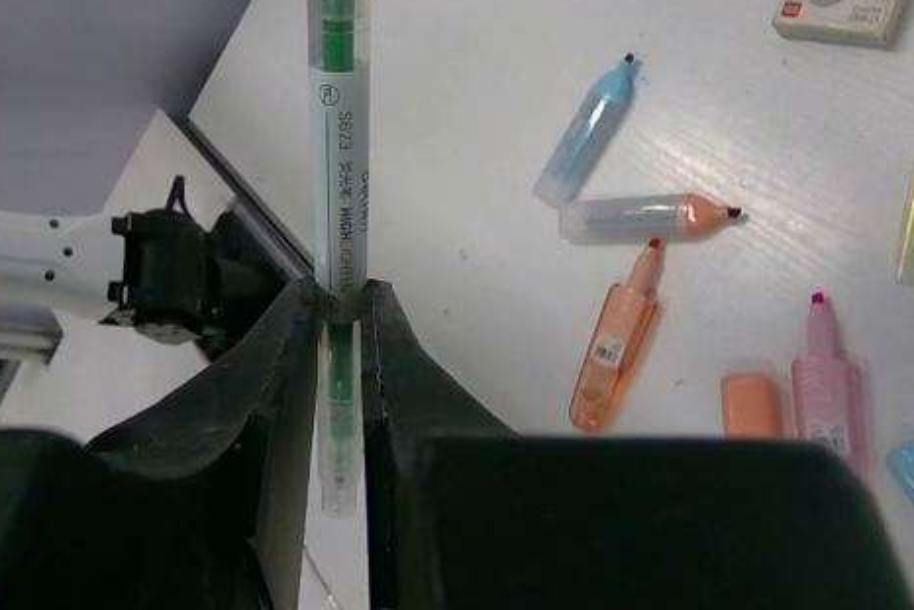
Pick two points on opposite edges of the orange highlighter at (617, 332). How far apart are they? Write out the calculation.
Physical span ~ 2.5 cm
Edge pixels: (597, 325), (641, 342)
Span in the image = sqrt((641 - 597)**2 + (342 - 325)**2) = 47 px
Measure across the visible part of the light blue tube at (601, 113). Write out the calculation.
Physical span ~ 10.3 cm
Edge pixels: (546, 203), (635, 58)
Span in the image = sqrt((635 - 546)**2 + (203 - 58)**2) = 170 px
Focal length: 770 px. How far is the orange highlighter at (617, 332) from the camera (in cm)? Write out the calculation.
Depth = focal length * physical span / span in the image = 770 * 2.5 / 47 = 41.0 cm
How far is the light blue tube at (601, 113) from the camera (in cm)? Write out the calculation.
Depth = focal length * physical span / span in the image = 770 * 10.3 / 170 = 46.7 cm
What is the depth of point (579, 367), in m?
0.444
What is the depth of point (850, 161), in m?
0.375
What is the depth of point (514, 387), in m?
0.470
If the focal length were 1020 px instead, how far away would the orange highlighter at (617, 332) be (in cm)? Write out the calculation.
Depth = focal length * physical span / span in the image = 1020 * 2.5 / 47 = 54.3 cm
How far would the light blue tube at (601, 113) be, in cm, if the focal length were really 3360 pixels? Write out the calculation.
Depth = focal length * physical span / span in the image = 3360 * 10.3 / 170 = 203.6 cm
